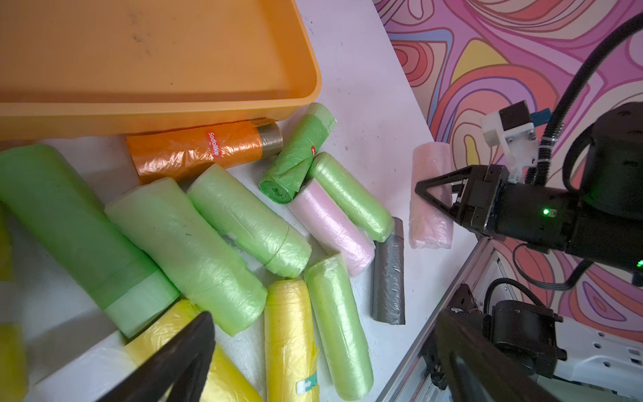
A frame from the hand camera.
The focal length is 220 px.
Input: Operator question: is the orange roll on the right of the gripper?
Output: No.
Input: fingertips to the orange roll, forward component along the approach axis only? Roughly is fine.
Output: Roughly 15 centimetres.
